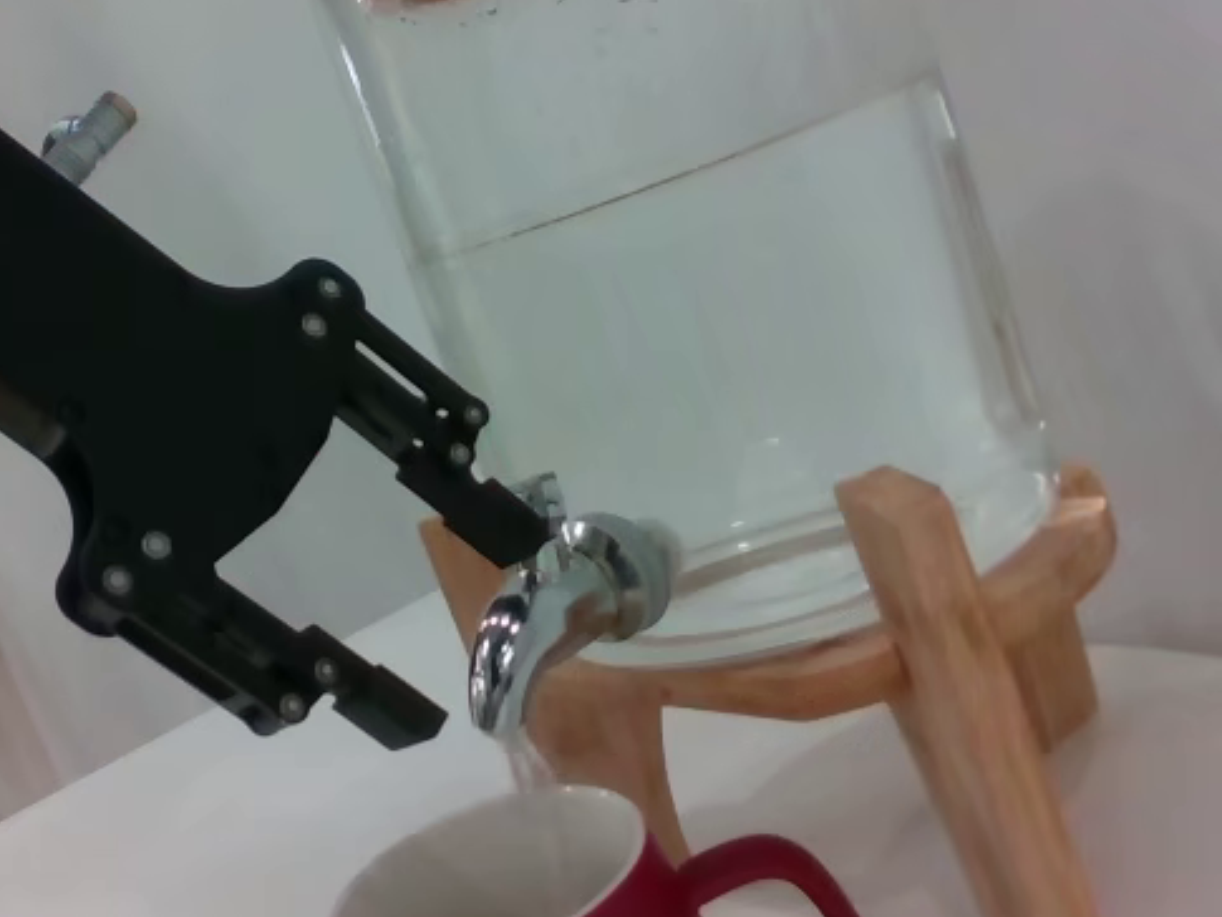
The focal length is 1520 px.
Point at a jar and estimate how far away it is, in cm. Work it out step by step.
Position in the image: (643, 61)
Endpoints: (422, 281), (948, 106)
Apparent size = √((948 - 422)² + (281 - 106)²) = 554 px
Actual size ≈ 14.3 cm
Distance from the camera = focal length · actual size / apparent size = 1520 · 14.3 / 554 = 39.2 cm
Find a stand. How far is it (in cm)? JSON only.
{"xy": [978, 661], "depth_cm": 35.4}
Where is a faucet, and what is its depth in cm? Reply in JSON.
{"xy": [603, 590], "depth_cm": 39.6}
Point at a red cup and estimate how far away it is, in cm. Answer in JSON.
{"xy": [542, 893], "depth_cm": 41.1}
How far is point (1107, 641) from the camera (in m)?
0.58
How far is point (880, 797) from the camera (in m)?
0.53
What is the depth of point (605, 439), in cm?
39.8
